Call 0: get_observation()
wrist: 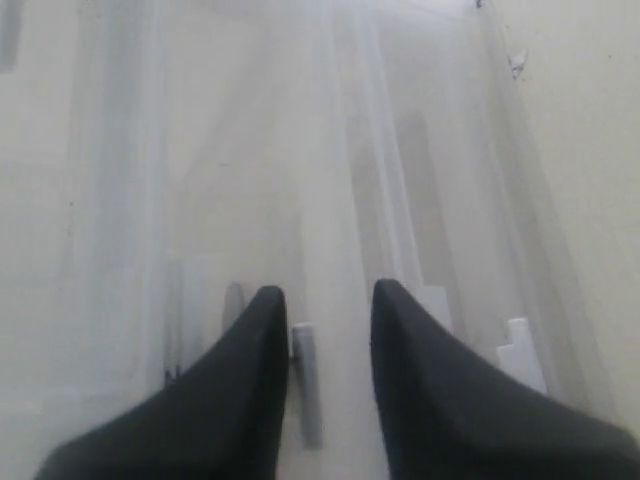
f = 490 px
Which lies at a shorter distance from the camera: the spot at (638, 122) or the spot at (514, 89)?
Of the spot at (638, 122) and the spot at (514, 89), the camera is closer to the spot at (638, 122).
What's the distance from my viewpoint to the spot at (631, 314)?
In this image, the depth of the spot at (631, 314) is roughly 6.3 inches.
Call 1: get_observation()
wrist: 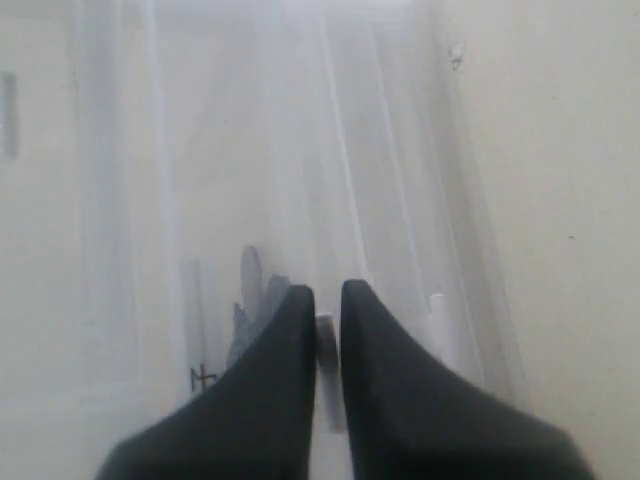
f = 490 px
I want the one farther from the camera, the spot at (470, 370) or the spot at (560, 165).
Of the two, the spot at (470, 370) and the spot at (560, 165), the farther is the spot at (470, 370).
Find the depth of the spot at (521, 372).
The spot at (521, 372) is at a depth of 7.9 inches.
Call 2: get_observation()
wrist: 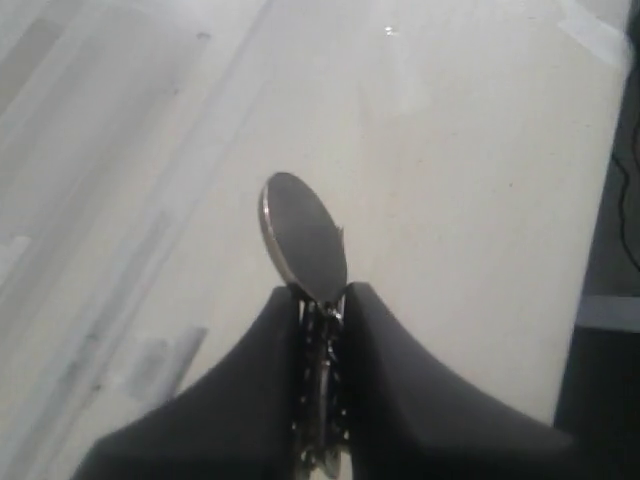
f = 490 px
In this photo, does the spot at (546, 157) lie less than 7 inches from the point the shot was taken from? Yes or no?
No.
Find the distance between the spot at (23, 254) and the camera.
Looking through the camera, the spot at (23, 254) is about 10.1 inches away.
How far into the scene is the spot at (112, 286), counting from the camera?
The depth of the spot at (112, 286) is 9.6 inches.
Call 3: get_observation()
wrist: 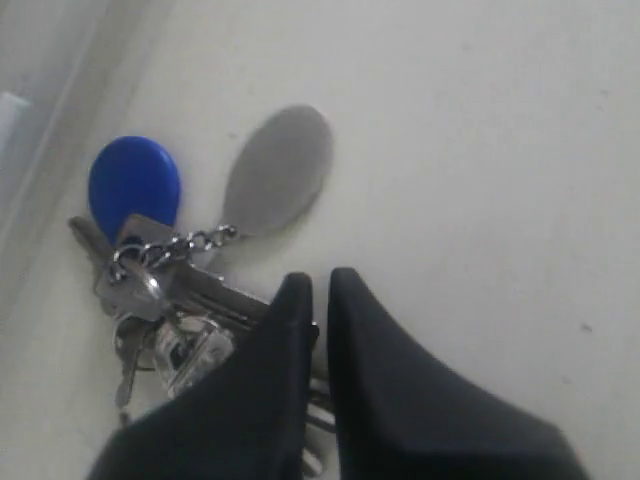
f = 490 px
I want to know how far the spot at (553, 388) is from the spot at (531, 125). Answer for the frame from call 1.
The Euclidean distance from the spot at (553, 388) to the spot at (531, 125) measures 4.0 inches.
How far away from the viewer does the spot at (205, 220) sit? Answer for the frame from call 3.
The depth of the spot at (205, 220) is 5.7 inches.
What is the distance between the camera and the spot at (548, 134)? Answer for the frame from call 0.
The depth at the spot at (548, 134) is 7.6 inches.
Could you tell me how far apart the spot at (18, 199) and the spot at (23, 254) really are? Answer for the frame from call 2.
distance from the spot at (18, 199) to the spot at (23, 254) is roughly 1.3 inches
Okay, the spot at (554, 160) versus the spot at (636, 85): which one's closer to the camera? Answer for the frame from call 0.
Looking at the spot at (554, 160) and the spot at (636, 85), what sits nearer the lens is the spot at (636, 85).
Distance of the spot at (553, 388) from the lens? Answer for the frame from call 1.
The z-distance from the camera to the spot at (553, 388) is 7.4 inches.
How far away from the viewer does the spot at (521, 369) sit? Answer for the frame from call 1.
The distance from the camera to the spot at (521, 369) is 7.9 inches.
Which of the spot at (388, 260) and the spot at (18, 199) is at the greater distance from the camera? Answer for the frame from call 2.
Of the spot at (388, 260) and the spot at (18, 199), the more distant from the viewpoint is the spot at (18, 199).
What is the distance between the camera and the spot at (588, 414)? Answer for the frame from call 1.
The camera is separated from the spot at (588, 414) by 6.9 inches.
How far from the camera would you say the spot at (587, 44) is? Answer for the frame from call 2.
Along the camera's viewing axis, the spot at (587, 44) is 10.4 inches out.
